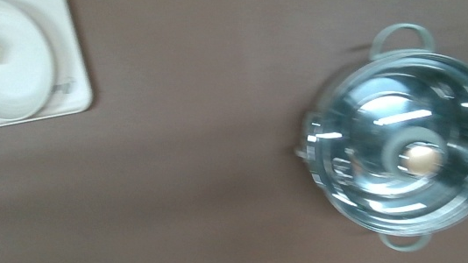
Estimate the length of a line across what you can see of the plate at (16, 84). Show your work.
True size ~ 18.9 cm
Edge pixels: (17, 8), (17, 118)
Size in pixels = 118 - 8 = 110 px
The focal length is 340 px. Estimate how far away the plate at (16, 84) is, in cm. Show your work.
Depth = focal length * true size / size in pixels = 340 * 18.9 / 110 = 58.4 cm
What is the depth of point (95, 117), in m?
0.614
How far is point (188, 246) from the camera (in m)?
0.668
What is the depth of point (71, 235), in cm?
69.0
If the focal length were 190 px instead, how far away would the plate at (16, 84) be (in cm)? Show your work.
Depth = focal length * true size / size in pixels = 190 * 18.9 / 110 = 32.6 cm
